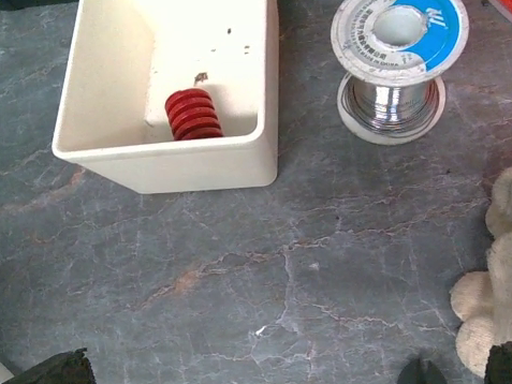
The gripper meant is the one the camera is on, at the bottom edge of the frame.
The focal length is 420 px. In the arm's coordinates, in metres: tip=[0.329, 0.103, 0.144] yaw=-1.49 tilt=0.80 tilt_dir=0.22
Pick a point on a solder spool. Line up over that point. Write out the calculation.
Solder spool: pixel (399, 30)
Going straight down, the gripper lands at: (319, 367)
Gap right in the image ≈ 0.050 m
Gap up in the image ≈ 0.156 m
Image right, in the arm's axes = (cos(yaw), sin(yaw)) = (cos(-1.49), sin(-1.49)) = (0.081, -0.997)
Image up, in the arm's axes = (-sin(yaw), cos(yaw)) = (0.997, 0.081)
Move = gap right × image right + gap up × image up = 0.050 × (0.081, -0.997) + 0.156 × (0.997, 0.081) = (0.160, -0.037) m
Target = tip + move = (0.329, 0.103) + (0.160, -0.037) = (0.489, 0.066) m
Distance to move = √(0.160² + (-0.037)²) = 0.164 m
Lined up before moving (within 0.02 m)? 0.164 ≥ 0.02, so no
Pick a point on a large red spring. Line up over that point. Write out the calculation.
Large red spring: pixel (189, 107)
Going straight down, the gripper lands at: (319, 367)
Gap right in the image ≈ -0.069 m
Gap up in the image ≈ 0.146 m
Image right, in the arm's axes = (cos(yaw), sin(yaw)) = (cos(-1.49), sin(-1.49)) = (0.081, -0.997)
Image up, in the arm's axes = (-sin(yaw), cos(yaw)) = (0.997, 0.081)
Move = gap right × image right + gap up × image up = -0.069 × (0.081, -0.997) + 0.146 × (0.997, 0.081) = (0.140, 0.081) m
Target = tip + move = (0.329, 0.103) + (0.140, 0.081) = (0.469, 0.184) m
Distance to move = √(0.140² + 0.081²) = 0.162 m
Lined up before moving (within 0.02 m)? 0.162 ≥ 0.02, so no
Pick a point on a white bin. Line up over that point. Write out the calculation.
White bin: pixel (154, 30)
Going straight down, the gripper lands at: (319, 367)
Gap right in the image ≈ -0.109 m
Gap up in the image ≈ 0.230 m
Image right, in the arm's axes = (cos(yaw), sin(yaw)) = (cos(-1.49), sin(-1.49)) = (0.081, -0.997)
Image up, in the arm's axes = (-sin(yaw), cos(yaw)) = (0.997, 0.081)
Move = gap right × image right + gap up × image up = -0.109 × (0.081, -0.997) + 0.230 × (0.997, 0.081) = (0.220, 0.127) m
Target = tip + move = (0.329, 0.103) + (0.220, 0.127) = (0.549, 0.230) m
Distance to move = √(0.220² + 0.127²) = 0.254 m
Lined up before moving (within 0.02 m)? 0.254 ≥ 0.02, so no
